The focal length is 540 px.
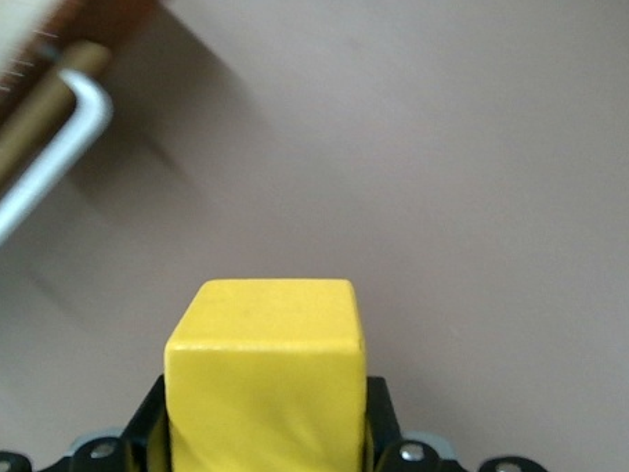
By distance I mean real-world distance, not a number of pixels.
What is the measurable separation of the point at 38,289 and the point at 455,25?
1.433 feet

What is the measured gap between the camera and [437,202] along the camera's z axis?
438 mm

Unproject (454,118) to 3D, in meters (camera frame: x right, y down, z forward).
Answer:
(0.113, -0.095, 0.429)

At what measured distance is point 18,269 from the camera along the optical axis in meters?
0.50

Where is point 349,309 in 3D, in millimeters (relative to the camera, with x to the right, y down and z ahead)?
(10, 21, 155)

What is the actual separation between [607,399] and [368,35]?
352 mm

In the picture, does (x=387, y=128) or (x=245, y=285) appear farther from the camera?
(x=387, y=128)

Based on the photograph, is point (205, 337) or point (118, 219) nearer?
point (205, 337)

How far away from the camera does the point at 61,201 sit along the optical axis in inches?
19.03

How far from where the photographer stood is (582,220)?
1.389 feet

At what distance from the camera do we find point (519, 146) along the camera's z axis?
42.4cm

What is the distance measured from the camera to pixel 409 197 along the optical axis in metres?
0.44

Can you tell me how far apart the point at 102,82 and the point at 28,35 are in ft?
0.56

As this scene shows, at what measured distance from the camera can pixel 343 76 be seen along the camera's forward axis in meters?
0.44

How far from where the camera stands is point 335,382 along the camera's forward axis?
0.13 meters

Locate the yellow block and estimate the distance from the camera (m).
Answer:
(267, 409), 0.131 m

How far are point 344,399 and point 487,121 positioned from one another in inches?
13.71

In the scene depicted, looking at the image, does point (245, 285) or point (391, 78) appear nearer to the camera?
point (245, 285)
